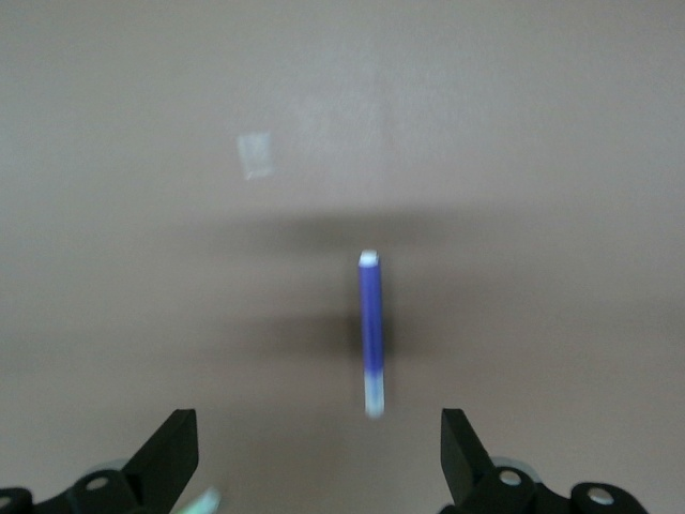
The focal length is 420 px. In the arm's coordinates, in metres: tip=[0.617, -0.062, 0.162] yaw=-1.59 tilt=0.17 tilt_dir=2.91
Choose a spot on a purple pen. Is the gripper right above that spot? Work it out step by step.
Purple pen: pixel (369, 267)
Spot straight below the gripper: (340, 286)
Error right in the image ≈ 0.024 m
Error up in the image ≈ 0.017 m
Image right, in the arm's axes = (cos(yaw), sin(yaw)) = (cos(-1.59), sin(-1.59)) = (-0.019, -1.000)
Image up, in the arm's axes = (-sin(yaw), cos(yaw)) = (1.000, -0.019)
Move = error right × image right + error up × image up = 0.024 × (-0.019, -1.000) + 0.017 × (1.000, -0.019) = (0.017, -0.024) m
Goal = tip + move = (0.617, -0.062) + (0.017, -0.024) = (0.634, -0.086) m
Distance to move = √(0.017² + (-0.024)²) = 0.029 m
Lined up (within 0.02 m)? 0.029 ≥ 0.02, so no
